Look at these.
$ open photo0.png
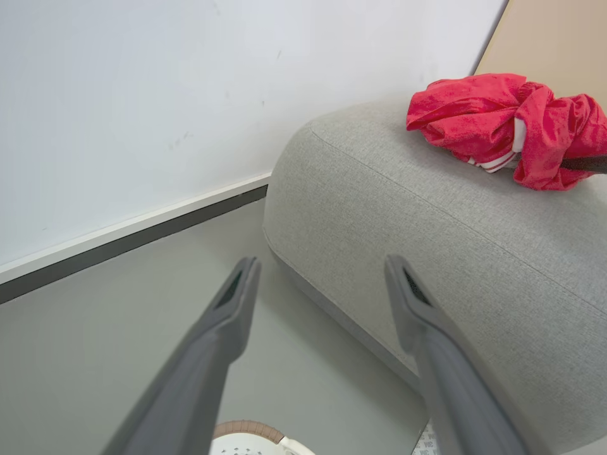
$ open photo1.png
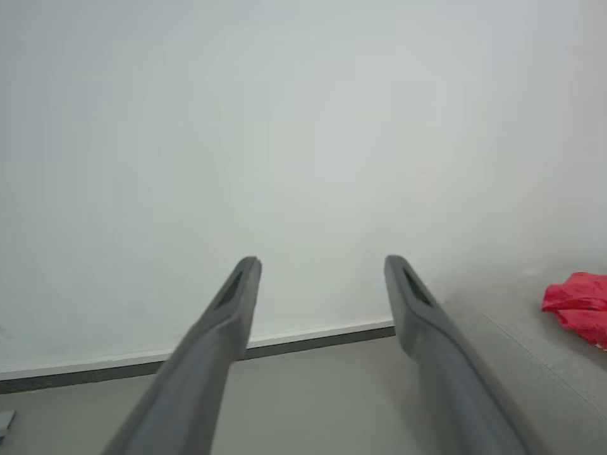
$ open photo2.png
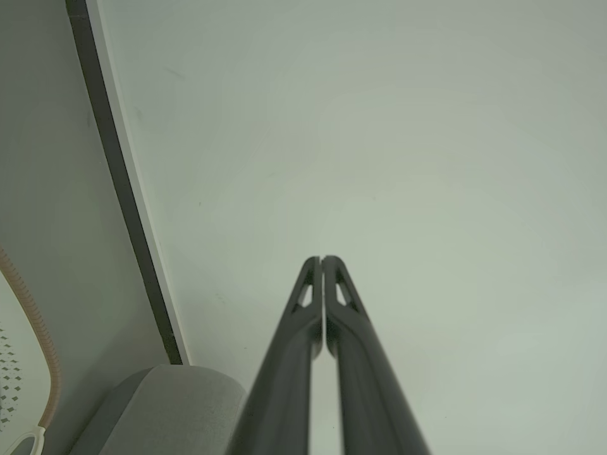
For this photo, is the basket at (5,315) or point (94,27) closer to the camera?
the basket at (5,315)
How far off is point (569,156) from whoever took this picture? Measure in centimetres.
62.9 cm
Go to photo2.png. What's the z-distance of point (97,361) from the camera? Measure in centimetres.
68.0 cm
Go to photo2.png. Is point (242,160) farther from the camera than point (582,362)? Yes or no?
no
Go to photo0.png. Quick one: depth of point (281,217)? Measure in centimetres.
49.9 cm
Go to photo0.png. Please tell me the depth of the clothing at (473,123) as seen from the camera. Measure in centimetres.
34.4 cm
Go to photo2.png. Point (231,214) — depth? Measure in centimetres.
75.5 cm
